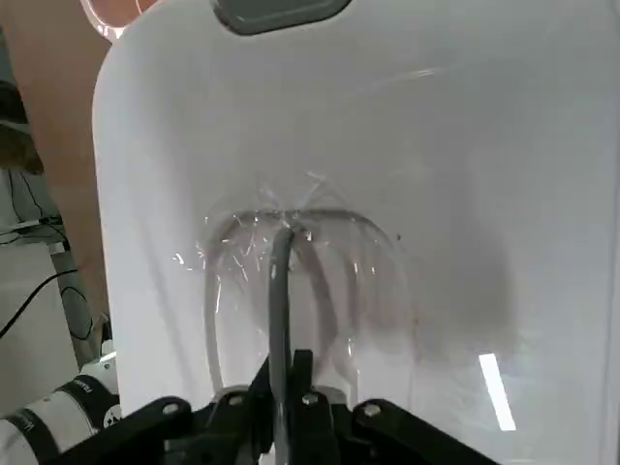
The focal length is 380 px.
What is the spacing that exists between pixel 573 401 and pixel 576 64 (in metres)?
0.137

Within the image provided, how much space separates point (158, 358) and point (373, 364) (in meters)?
0.118

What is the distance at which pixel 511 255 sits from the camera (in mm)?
156

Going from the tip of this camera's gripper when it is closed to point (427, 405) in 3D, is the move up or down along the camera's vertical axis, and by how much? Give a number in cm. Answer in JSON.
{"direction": "down", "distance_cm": 2.7}

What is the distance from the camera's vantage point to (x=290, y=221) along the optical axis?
0.591 ft

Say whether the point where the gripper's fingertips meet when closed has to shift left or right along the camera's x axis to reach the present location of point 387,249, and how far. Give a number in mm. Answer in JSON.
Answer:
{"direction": "right", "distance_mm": 43}

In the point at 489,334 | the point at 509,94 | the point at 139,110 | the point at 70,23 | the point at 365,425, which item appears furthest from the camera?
the point at 70,23

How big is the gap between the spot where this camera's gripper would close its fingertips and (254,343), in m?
0.044

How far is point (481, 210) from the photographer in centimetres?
15.5

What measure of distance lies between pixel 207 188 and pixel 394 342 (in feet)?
0.390

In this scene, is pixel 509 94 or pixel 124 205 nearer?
pixel 509 94

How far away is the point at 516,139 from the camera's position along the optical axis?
0.479 ft

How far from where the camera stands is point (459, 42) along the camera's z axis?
144 millimetres

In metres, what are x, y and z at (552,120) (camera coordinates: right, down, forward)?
(0.092, -0.043, 0.141)

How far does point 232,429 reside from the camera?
9.3 centimetres

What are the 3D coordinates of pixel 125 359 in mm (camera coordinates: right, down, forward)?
(-105, 71, 212)

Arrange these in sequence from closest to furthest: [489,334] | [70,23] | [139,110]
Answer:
[489,334] → [139,110] → [70,23]

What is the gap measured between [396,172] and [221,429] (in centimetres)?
11.8

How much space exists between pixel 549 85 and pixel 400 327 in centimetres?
11.6

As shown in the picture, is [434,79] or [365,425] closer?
[365,425]

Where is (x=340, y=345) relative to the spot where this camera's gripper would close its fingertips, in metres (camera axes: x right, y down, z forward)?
(0.023, 0.000, 0.028)

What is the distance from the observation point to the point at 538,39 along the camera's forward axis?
13.7 cm

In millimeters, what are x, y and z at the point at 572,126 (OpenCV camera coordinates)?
(98, -41, 140)

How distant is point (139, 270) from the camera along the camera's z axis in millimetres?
202

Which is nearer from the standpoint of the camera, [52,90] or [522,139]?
[522,139]

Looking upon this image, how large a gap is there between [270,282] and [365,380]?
0.070 meters

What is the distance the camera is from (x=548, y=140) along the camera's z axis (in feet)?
0.469
